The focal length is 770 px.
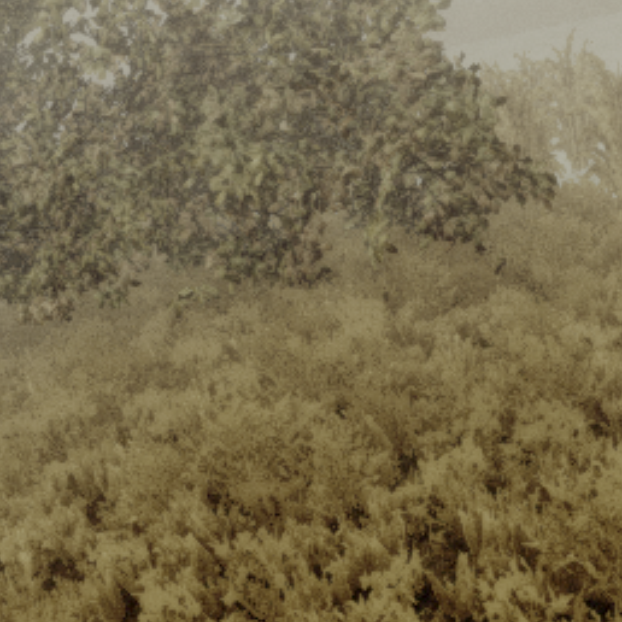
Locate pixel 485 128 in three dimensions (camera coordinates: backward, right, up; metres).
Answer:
(-7.48, 1.62, 1.73)

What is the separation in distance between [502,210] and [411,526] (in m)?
5.27

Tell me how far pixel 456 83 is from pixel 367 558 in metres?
5.04

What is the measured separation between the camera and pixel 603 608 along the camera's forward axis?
3.93 metres

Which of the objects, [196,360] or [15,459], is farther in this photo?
[196,360]

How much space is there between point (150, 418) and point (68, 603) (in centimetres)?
307

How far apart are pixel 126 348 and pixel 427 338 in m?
3.37

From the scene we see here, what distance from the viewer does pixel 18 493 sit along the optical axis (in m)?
6.15

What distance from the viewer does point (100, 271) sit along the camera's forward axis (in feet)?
26.9

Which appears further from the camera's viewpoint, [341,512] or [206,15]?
[206,15]

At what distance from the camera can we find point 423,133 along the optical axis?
7.67 m

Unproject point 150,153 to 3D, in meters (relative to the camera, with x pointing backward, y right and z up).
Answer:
(-9.16, -1.97, 1.91)

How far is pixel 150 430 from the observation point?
6165mm

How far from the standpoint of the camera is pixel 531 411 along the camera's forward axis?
5004mm

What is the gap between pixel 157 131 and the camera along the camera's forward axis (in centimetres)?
820

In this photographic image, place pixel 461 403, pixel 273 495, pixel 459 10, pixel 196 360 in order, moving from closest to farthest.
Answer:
pixel 273 495, pixel 461 403, pixel 196 360, pixel 459 10

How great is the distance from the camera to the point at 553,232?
290 inches

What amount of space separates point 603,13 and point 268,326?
30031 mm

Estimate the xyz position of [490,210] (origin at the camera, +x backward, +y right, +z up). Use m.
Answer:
(-8.52, 1.89, 1.08)

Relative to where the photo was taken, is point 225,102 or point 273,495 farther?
point 225,102

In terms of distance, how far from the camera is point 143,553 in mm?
4704

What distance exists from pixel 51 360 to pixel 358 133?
14.4 ft

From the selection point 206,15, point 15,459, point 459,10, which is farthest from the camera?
point 459,10
